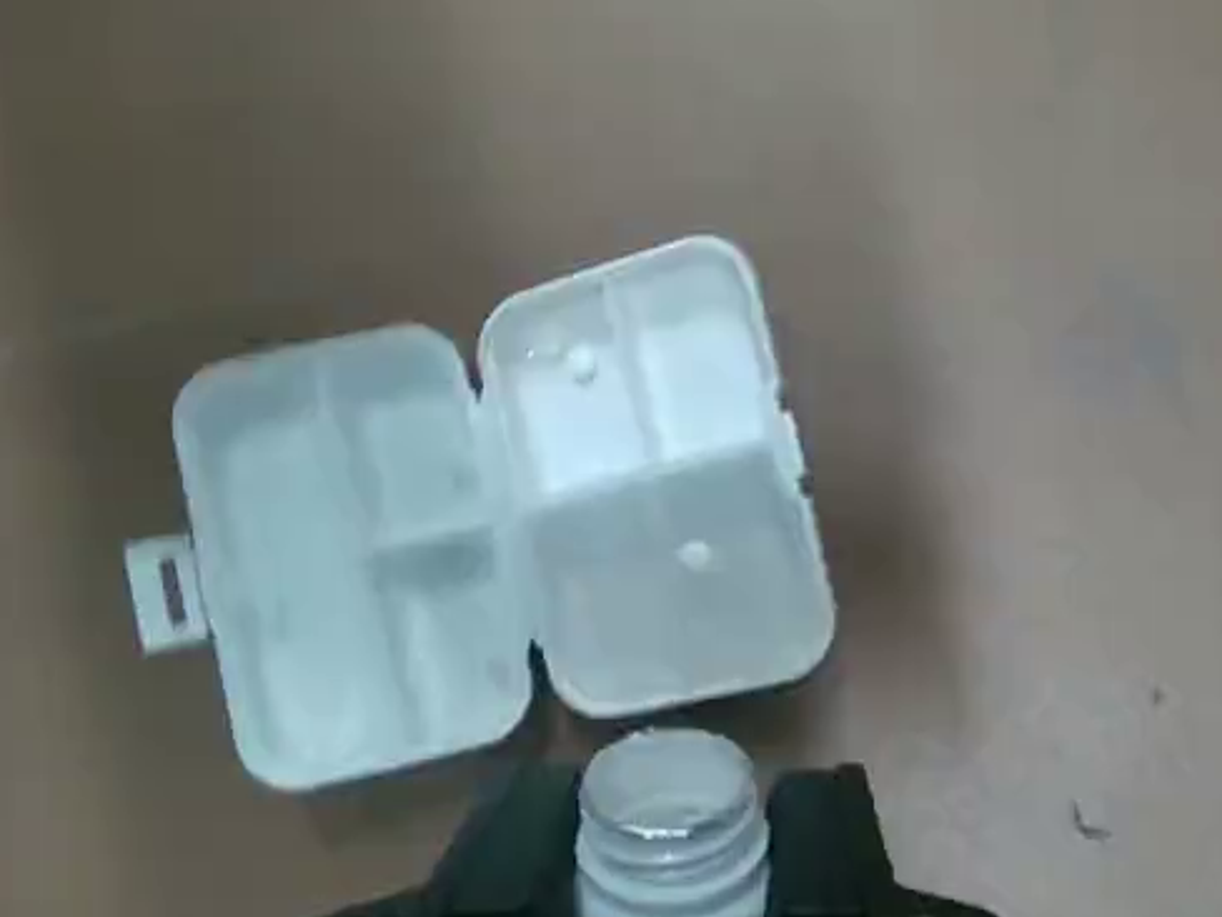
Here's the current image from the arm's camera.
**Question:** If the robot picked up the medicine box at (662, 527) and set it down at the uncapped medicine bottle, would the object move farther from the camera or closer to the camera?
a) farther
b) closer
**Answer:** b

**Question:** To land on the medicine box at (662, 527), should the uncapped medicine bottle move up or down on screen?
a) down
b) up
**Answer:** b

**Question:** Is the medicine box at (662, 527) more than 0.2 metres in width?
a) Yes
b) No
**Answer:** b

